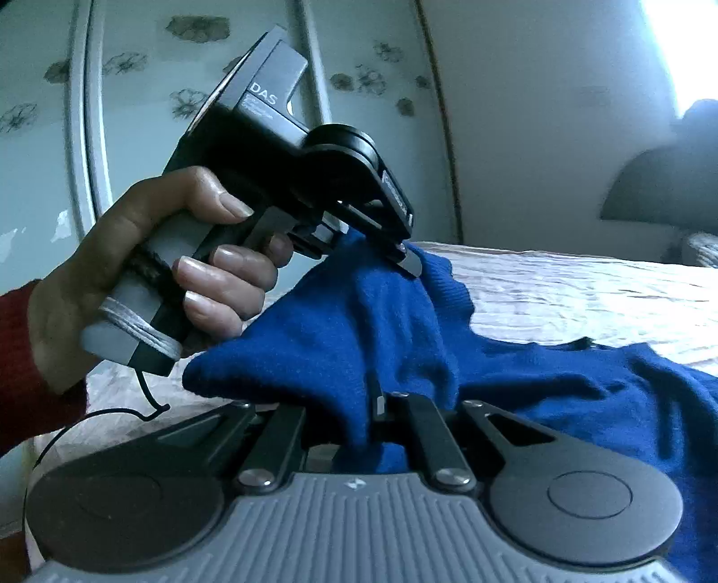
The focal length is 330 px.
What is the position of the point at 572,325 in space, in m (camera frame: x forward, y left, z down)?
(0.351, -0.263, 0.032)

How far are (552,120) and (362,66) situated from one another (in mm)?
849

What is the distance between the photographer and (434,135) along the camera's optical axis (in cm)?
145.9

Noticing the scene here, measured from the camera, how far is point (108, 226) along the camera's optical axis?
11.1cm

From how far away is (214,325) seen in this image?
0.135 metres

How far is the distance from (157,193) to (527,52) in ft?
5.501

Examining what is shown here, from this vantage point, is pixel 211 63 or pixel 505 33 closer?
pixel 211 63

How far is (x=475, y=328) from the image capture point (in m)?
0.392

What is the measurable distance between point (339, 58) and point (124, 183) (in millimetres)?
864

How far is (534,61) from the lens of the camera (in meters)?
1.069

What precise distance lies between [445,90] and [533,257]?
1.269 metres

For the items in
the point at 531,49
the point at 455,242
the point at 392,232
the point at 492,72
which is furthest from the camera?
the point at 455,242

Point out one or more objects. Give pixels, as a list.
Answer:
- flower-patterned wardrobe (45,112)
- red sleeve (22,358)

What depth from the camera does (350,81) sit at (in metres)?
1.052

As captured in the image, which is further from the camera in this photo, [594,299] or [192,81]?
[192,81]

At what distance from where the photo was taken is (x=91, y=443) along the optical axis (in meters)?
0.242

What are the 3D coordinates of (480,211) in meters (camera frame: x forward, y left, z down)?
(1.580, -0.617, -0.449)

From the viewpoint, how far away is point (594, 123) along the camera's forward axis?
100.4cm
